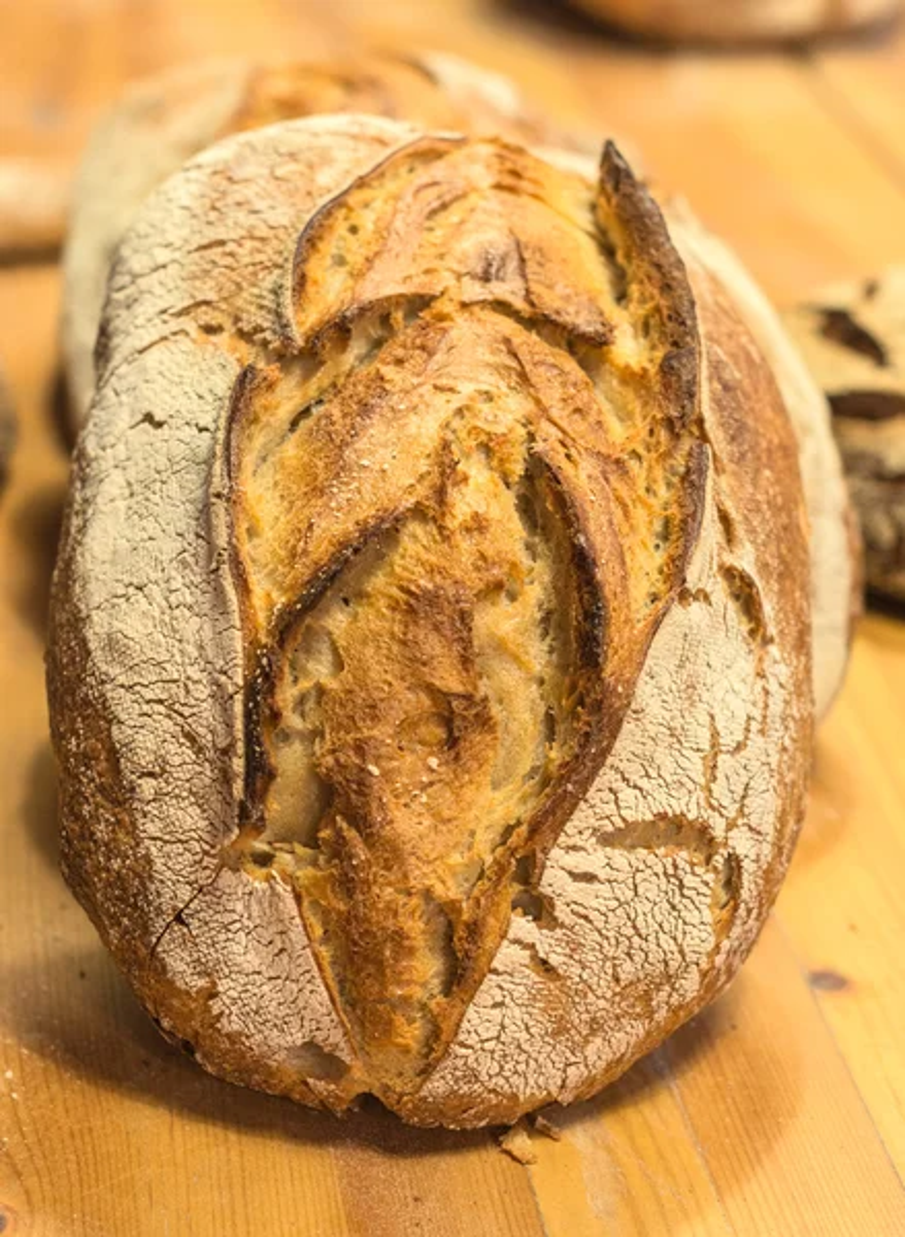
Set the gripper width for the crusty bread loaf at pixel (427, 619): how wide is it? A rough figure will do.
Around 180 mm.
